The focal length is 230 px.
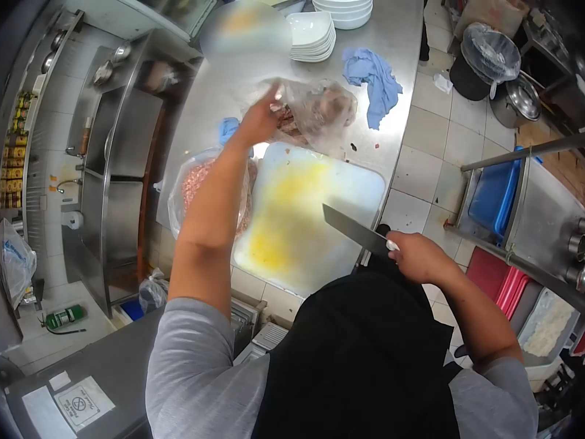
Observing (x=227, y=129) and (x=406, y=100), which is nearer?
(x=406, y=100)

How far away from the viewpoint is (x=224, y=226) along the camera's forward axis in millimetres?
371

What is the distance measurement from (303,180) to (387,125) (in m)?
0.281

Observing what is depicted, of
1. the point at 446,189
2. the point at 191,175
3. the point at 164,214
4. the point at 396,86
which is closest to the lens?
the point at 396,86

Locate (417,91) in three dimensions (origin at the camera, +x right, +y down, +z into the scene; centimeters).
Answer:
(85.5, -87.0, 117.1)

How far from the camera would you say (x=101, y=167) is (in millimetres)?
1213

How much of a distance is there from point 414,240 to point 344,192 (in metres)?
0.246

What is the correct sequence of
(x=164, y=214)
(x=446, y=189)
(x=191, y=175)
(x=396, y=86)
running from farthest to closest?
(x=446, y=189) > (x=164, y=214) > (x=191, y=175) > (x=396, y=86)

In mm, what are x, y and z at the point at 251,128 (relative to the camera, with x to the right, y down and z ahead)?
(-85, -189, 438)

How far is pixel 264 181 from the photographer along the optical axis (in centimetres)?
62.4

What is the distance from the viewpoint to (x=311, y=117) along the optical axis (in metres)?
0.439

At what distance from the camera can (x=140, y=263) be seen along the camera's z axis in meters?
1.859

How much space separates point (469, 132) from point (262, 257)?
152.3 cm

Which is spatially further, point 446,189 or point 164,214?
point 446,189

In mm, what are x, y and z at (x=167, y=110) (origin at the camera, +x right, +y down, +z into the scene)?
(-1004, -880, 1450)

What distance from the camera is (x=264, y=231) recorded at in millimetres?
633

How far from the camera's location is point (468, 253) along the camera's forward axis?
1.170m

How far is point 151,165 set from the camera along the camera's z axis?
5.314 ft

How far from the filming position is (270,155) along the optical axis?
61.4 centimetres

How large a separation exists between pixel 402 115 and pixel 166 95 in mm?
1678

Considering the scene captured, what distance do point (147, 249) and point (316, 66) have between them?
2212 millimetres

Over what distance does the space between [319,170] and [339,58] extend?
0.365m
